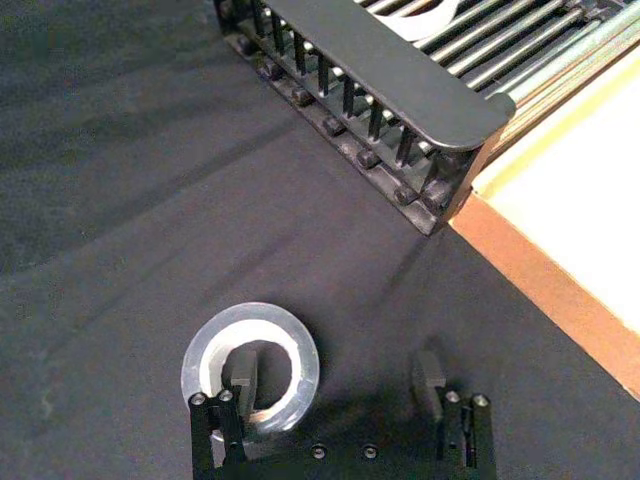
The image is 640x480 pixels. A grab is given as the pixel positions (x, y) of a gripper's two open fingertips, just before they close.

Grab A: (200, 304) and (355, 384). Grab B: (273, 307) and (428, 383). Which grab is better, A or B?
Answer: A

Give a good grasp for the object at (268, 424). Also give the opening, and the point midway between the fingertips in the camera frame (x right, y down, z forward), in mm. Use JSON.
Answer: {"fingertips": [[206, 429], [309, 306]], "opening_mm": 73, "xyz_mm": [-29, 56, 186]}

